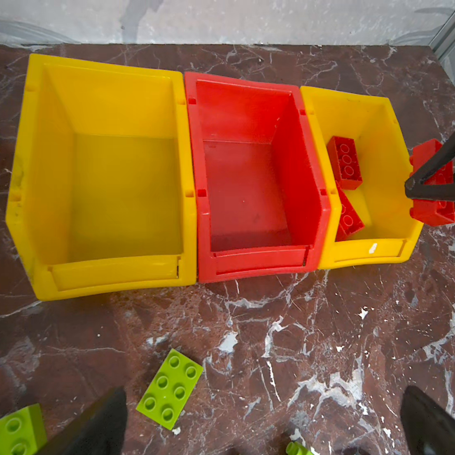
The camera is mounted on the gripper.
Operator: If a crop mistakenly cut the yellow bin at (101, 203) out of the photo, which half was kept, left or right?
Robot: right
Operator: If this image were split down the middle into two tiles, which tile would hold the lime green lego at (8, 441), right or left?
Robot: left
